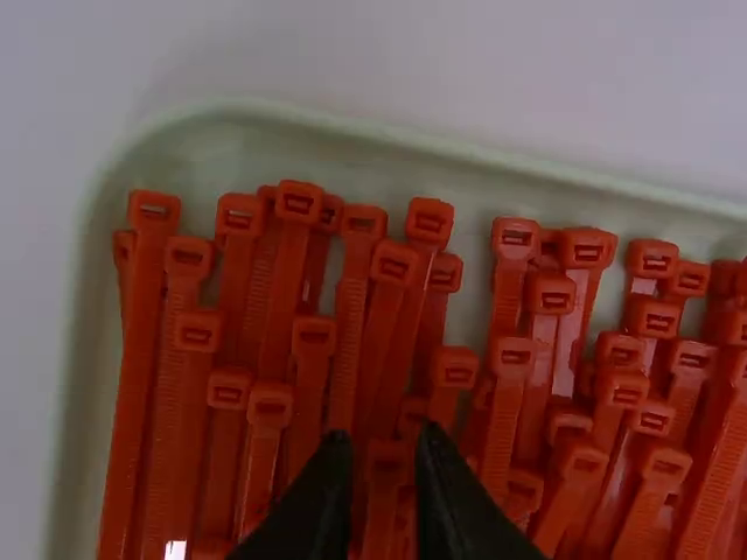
Operator: left or right of the gripper, the tray at (203, 152)?
Robot: left
Operator: Along the direction of approach, how far does the tray at (203, 152) lie ahead of the tips? Answer in centimetres.
Robot: 3.0
Operator: on the wrist cam picture how far up or down is the tray at (203, 152) from where the fingers aim
Answer in centimetres. Use signs: + is up.
Robot: 5.5
